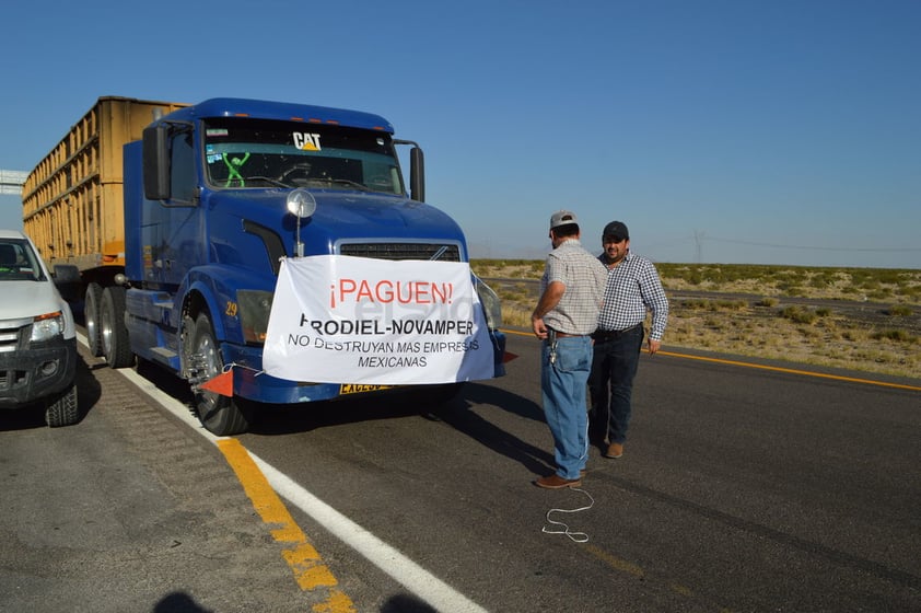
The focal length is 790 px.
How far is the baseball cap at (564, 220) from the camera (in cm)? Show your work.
Opposite edges: (549, 223), (577, 218)
Physical size ~ 19.1 cm
Apparent size = sqrt((577 - 549)**2 + (223 - 218)**2) = 28 px
Distance from the camera = focal length * physical size / apparent size = 790 * 19.1 / 28 = 538.9 cm
